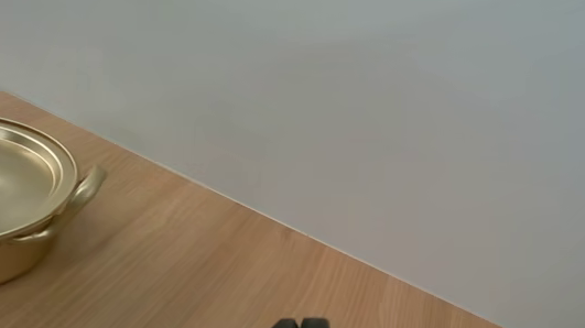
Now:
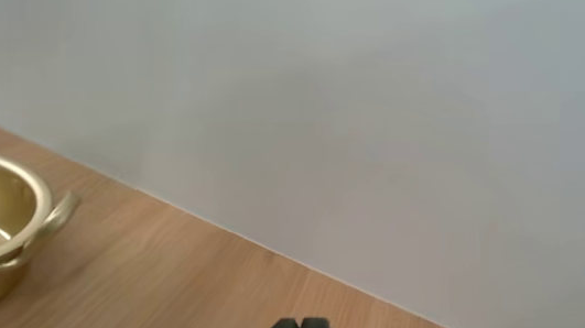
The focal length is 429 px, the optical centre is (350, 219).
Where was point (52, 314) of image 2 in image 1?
[80, 283]
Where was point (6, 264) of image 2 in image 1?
[37, 235]
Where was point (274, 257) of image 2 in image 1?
[292, 233]
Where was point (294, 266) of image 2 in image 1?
[311, 243]
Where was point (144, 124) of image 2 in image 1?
[166, 100]
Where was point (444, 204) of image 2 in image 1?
[462, 184]
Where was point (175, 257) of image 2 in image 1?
[196, 231]
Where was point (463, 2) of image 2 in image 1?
out of view
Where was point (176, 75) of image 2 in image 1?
[198, 51]
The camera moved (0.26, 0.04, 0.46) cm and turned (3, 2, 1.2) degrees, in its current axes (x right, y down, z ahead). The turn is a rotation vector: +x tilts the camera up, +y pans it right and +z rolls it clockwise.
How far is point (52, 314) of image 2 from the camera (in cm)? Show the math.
In image 1: (80, 283)
Lens distortion: small
Without the rotation = (80, 283) rotated by (-3, -2, -1.2) degrees = (58, 314)
Disparity in x = 58 - 52 = 6 px, too small to triangulate
Estimated depth ≈ 34.4 cm
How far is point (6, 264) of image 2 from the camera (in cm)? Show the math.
In image 1: (37, 235)
Lens distortion: too large to triangulate
Estimated depth ≈ 29.8 cm
